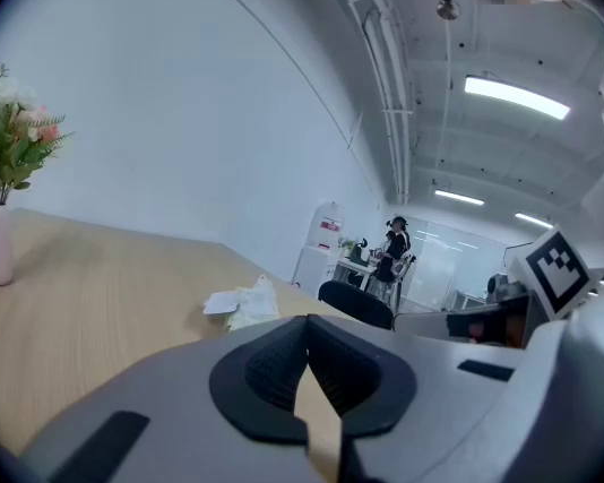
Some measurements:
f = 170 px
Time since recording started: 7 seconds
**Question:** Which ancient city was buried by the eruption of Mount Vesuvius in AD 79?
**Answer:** The Roman city of Pompeii was buried by the eruption.

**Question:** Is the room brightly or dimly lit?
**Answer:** Brightly lit

**Question:** Need the farther of the spot at pixel (251, 304) and the surface at (436, 278) from the camera.
**Answer:** The surface at (436, 278), by depth.

**Question:** For this image, determine the depth of the surface at (284, 154). Measure in meters.
**Answer:** The surface at (284, 154) sits about 1.12 meters away.

**Question:** Estimate the distance between the camera and the surface at (367, 196). Measure in meters.
**Answer:** Somewhere near 2.78 meters.

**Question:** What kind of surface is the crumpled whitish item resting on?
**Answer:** It is resting on a light wood-coloured tabletop.

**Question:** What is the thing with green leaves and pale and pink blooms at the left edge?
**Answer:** A vase of flowers

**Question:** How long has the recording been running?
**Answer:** 7 seconds

